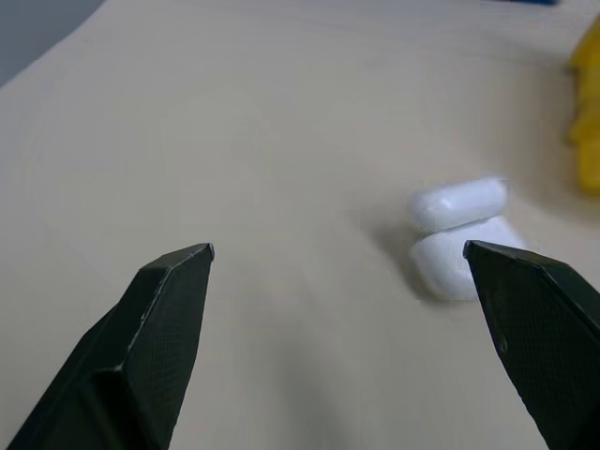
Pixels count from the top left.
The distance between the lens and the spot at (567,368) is 62 mm.
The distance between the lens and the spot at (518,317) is 76 mm.
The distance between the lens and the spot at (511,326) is 78 mm.
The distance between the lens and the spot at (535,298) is 71 mm.
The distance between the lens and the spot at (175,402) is 70 mm.
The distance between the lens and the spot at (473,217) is 179 mm.
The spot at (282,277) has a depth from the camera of 175 mm.
